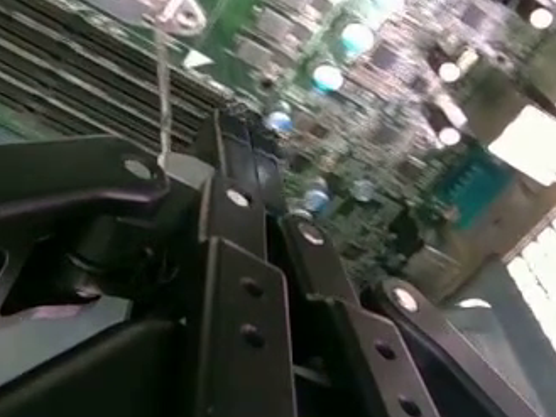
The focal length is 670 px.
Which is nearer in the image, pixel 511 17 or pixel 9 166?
pixel 9 166

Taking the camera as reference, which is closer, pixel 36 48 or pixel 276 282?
pixel 276 282

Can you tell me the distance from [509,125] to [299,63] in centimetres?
6.3

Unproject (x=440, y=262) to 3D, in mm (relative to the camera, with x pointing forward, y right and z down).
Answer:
(227, 52, 17)

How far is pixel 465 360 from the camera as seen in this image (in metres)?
0.112

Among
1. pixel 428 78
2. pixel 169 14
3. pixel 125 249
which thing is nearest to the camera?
pixel 125 249

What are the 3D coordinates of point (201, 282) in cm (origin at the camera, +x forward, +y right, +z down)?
(8.9, -1.0, 1.0)

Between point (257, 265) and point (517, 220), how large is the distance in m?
0.141

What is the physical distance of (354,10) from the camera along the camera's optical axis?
0.202 m

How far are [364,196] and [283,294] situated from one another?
5.78 inches

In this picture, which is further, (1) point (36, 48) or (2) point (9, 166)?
(1) point (36, 48)

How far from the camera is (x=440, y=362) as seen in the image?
11.0 centimetres

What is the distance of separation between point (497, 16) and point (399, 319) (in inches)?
5.07

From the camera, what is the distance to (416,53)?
213 mm

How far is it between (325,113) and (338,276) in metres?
0.113

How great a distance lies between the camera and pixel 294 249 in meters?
0.118

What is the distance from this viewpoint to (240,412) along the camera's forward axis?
0.228 ft

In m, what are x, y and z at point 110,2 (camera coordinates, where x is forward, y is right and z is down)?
(0.193, -0.049, -0.061)

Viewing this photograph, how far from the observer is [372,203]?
242mm

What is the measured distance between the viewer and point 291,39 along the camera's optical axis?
8.09 inches

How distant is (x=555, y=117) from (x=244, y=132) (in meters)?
0.097

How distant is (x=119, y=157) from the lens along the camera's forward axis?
109mm

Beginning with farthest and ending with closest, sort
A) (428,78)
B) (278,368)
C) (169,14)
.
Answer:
1. (428,78)
2. (169,14)
3. (278,368)
